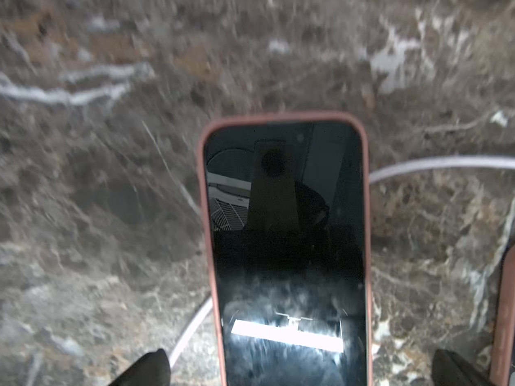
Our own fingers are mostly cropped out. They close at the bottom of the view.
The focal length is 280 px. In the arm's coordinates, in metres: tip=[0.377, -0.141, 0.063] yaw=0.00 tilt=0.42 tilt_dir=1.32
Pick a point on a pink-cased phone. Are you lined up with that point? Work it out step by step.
Pink-cased phone: pixel (287, 276)
Going straight down, the gripper lands at: (290, 313)
Gap right in the image: about -0.001 m
Gap up in the image: about 0.018 m
Image right, in the arm's axes = (cos(yaw), sin(yaw)) = (cos(0.00), sin(0.00)) = (1.000, 0.000)
Image up, in the arm's axes = (-sin(yaw), cos(yaw)) = (0.000, 1.000)
Move = gap right * image right + gap up * image up = -0.001 * (1.000, 0.000) + 0.018 * (0.000, 1.000) = (-0.001, 0.018) m
New position = tip + move = (0.377, -0.141) + (-0.001, 0.018) = (0.376, -0.123) m
Distance to move = sqrt((-0.001)^2 + 0.018^2) = 0.018 m
Lined up (within 0.02 m)? 0.018 < 0.02, so yes
